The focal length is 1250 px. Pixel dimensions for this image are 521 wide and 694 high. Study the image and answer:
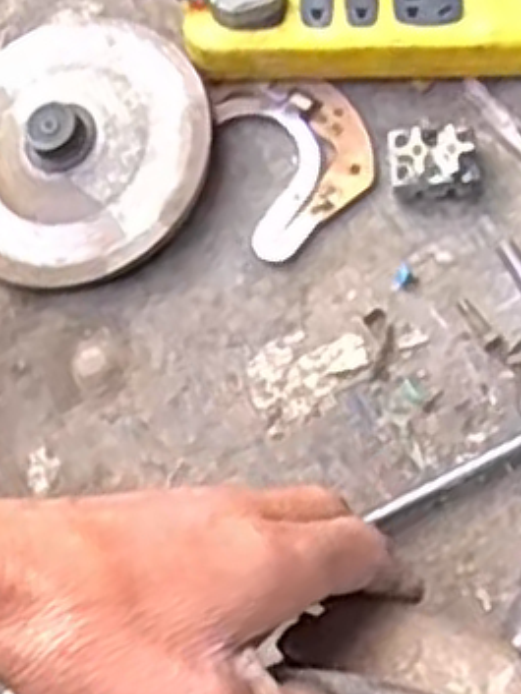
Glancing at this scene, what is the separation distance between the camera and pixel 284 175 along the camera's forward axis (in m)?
0.625

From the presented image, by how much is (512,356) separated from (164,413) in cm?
16.5

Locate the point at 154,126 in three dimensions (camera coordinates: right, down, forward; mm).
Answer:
(-53, -110, 616)

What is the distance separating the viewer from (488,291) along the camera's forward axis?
0.600 m

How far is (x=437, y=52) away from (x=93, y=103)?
0.173m

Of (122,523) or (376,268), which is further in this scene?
(376,268)

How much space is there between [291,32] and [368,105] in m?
0.060

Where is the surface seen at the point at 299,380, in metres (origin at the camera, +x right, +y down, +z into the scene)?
(0.019, 0.015, 0.592)

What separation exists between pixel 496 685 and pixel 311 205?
0.295m

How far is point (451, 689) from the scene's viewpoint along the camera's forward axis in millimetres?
381

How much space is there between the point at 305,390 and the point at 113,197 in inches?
5.26

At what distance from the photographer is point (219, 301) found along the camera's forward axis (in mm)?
610

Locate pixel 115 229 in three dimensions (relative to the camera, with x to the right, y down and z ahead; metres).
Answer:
(-0.071, -0.057, 0.605)

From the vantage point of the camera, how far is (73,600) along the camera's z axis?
329 mm

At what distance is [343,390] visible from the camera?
0.588m

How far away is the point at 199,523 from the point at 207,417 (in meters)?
0.234

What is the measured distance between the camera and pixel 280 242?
24.13 inches

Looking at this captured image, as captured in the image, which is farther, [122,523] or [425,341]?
[425,341]

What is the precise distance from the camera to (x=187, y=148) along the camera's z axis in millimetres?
612

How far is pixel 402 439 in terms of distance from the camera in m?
0.579
